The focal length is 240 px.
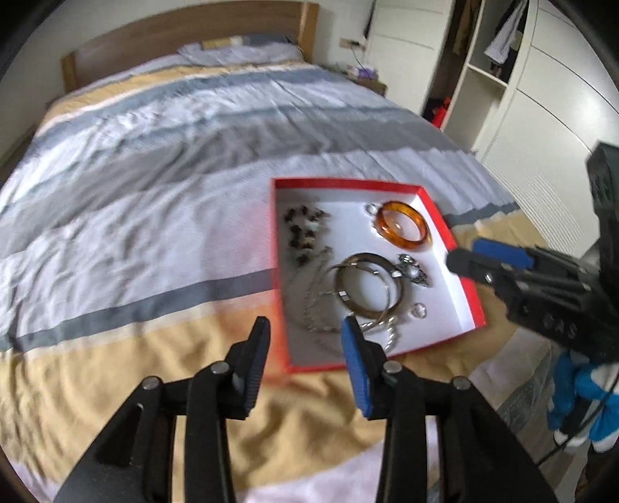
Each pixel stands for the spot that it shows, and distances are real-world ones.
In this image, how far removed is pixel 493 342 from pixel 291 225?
277mm

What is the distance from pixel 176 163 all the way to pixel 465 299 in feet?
1.48

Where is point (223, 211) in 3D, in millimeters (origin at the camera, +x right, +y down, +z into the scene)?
(-100, -60, 272)

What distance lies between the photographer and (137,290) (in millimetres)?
198

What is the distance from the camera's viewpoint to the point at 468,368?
0.615 ft

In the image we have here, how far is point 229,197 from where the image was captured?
0.29m

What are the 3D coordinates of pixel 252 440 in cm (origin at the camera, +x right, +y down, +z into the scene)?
(-4.1, 13.6, 14.0)

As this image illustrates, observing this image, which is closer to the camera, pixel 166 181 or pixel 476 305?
pixel 476 305

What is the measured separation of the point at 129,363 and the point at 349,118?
1.966 ft

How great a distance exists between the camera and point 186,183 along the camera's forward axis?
0.29 metres

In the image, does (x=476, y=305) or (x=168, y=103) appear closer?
(x=476, y=305)

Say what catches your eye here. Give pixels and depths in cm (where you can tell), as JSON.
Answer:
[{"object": "silver watch", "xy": [412, 268], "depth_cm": 24.9}, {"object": "amber bangle", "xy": [409, 244]}, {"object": "dark bead bracelet", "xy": [302, 231]}, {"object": "red tray", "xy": [277, 247]}, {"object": "blue sleeve", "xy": [580, 387]}, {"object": "silver chain", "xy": [307, 300]}]

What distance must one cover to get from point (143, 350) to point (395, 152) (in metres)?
0.49

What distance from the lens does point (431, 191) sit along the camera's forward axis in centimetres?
34.0

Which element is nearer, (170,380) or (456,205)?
(170,380)

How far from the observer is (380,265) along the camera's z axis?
0.25 m

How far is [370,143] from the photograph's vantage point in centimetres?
41.0

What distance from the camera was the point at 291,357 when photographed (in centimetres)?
19.0
